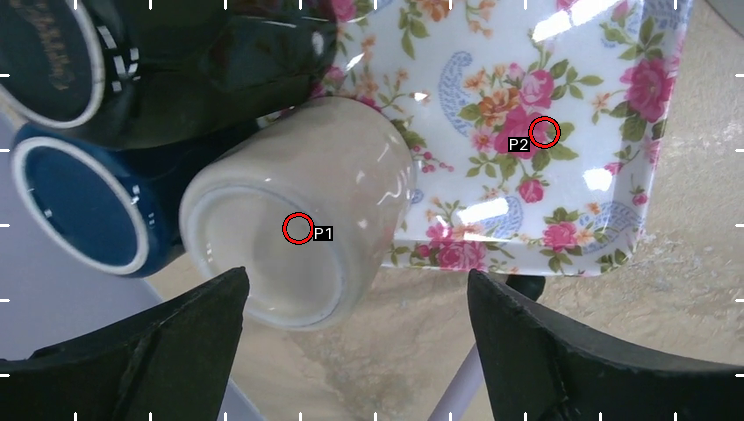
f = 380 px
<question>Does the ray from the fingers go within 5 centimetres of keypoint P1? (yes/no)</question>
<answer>Yes.</answer>
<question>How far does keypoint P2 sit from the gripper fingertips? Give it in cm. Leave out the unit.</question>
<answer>11.2</answer>
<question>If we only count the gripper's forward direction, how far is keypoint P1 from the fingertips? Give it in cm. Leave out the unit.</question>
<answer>0.6</answer>
